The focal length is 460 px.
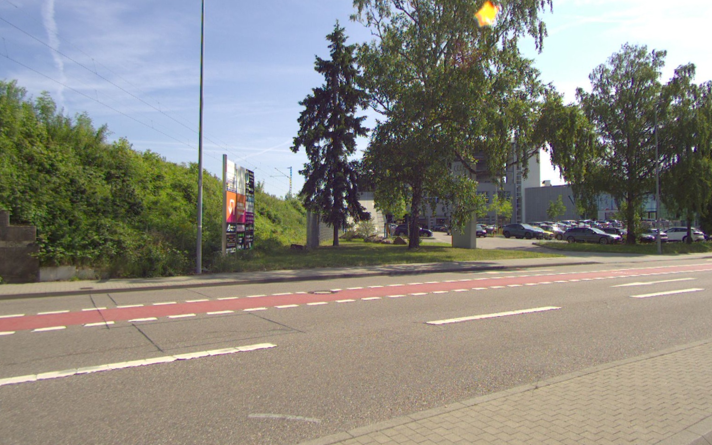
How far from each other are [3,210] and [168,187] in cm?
1482

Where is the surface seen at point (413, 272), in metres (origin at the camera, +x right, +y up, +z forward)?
(1.99, -1.71, 16.29)

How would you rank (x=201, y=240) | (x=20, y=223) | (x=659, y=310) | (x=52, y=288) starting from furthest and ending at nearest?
(x=201, y=240), (x=20, y=223), (x=52, y=288), (x=659, y=310)

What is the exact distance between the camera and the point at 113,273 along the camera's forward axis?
13.8 m

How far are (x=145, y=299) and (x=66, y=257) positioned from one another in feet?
16.2

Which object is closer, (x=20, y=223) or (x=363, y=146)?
(x=20, y=223)

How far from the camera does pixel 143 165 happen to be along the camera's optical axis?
81.5 ft

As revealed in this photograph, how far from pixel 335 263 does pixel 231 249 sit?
13.7ft

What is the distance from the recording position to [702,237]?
1741 inches

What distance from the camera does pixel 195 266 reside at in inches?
599

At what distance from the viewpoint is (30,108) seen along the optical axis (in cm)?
1959

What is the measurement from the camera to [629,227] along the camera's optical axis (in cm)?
3872

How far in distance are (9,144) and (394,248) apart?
18292 millimetres

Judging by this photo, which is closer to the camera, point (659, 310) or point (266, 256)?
point (659, 310)

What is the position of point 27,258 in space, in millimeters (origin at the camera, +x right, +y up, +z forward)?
(-9493, -1005, 12642)

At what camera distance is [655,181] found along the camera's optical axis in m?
35.1

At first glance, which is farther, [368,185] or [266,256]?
[368,185]

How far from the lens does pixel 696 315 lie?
26.0 ft

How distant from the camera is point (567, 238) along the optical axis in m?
39.1

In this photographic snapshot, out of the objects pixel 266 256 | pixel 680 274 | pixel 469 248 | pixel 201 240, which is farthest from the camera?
pixel 469 248

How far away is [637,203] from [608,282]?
1217 inches

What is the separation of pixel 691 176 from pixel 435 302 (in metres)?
34.0

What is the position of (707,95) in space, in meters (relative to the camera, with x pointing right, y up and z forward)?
(27.05, 9.43, 36.88)
